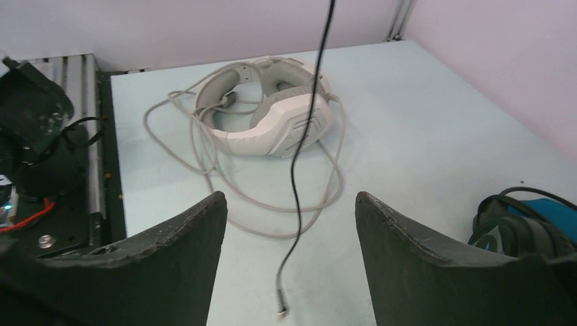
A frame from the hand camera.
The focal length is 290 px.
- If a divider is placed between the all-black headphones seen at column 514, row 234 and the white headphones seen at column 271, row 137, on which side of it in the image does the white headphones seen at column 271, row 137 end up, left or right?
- Left
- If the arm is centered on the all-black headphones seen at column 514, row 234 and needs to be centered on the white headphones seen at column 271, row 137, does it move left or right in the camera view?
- Left
